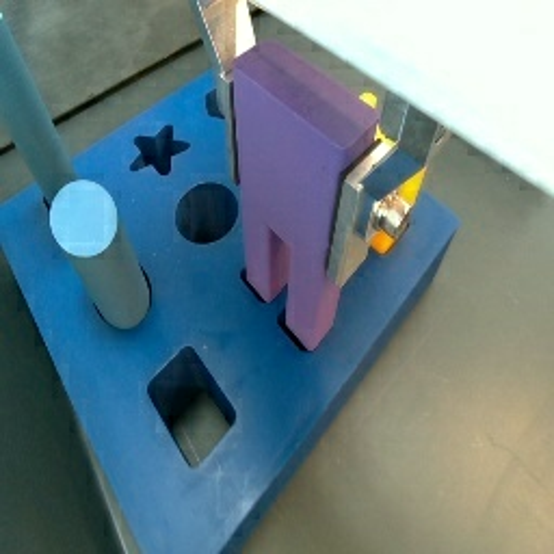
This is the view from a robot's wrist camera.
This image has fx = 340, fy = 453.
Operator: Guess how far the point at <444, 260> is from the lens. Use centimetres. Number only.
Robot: 27.0
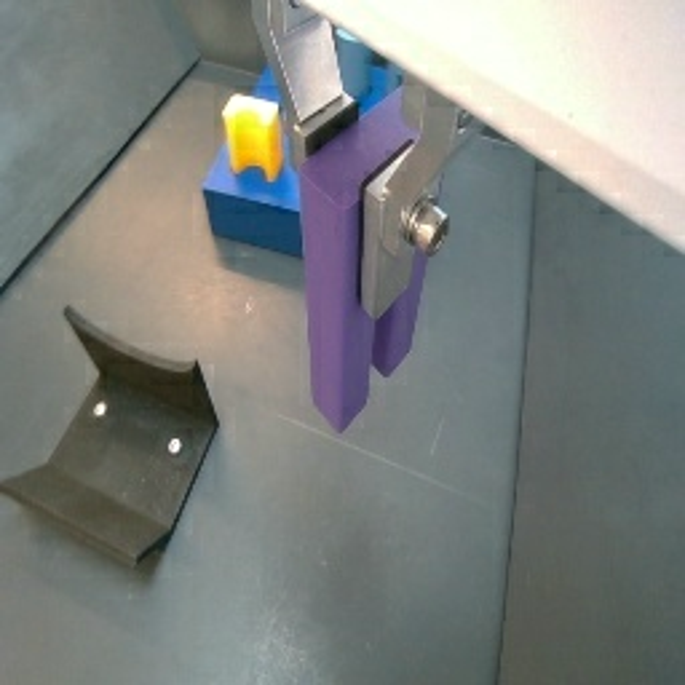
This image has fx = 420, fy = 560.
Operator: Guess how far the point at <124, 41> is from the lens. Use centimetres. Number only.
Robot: 56.5
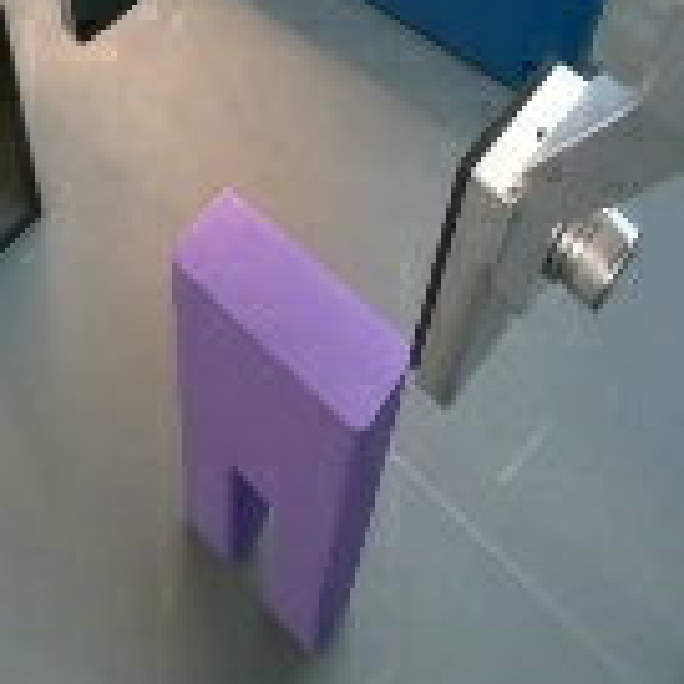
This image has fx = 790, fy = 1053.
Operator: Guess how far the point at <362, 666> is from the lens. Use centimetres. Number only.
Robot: 24.1
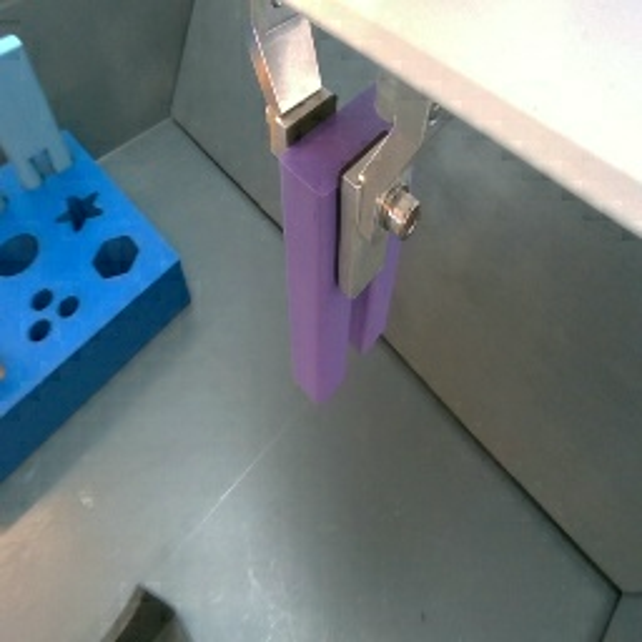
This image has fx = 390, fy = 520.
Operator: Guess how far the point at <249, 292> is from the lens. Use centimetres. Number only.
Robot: 42.2
